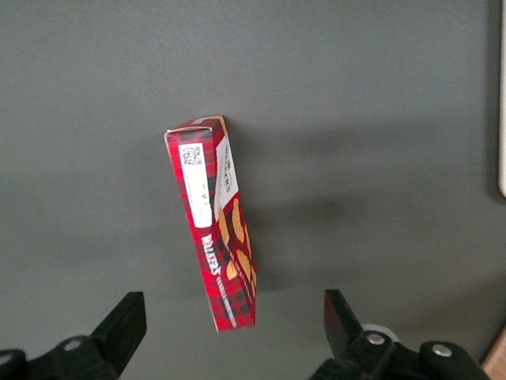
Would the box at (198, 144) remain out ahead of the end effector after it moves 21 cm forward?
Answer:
No.
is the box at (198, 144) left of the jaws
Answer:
Yes.
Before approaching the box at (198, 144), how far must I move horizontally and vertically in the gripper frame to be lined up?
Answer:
3.4 cm to the left / 7.7 cm up.
